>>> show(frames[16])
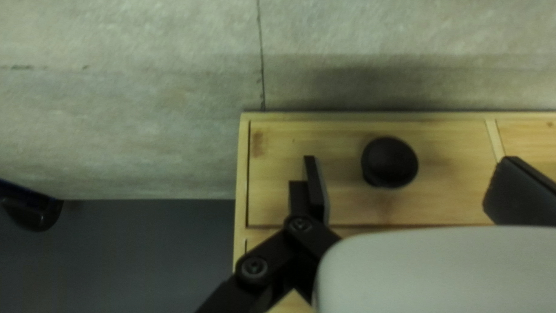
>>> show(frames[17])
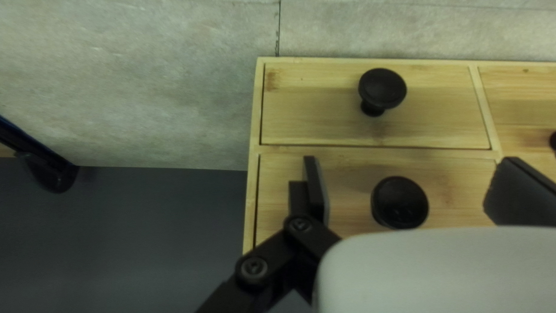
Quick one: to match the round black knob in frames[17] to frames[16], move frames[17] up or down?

down

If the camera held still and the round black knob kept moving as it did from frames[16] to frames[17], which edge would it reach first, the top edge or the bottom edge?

the top edge

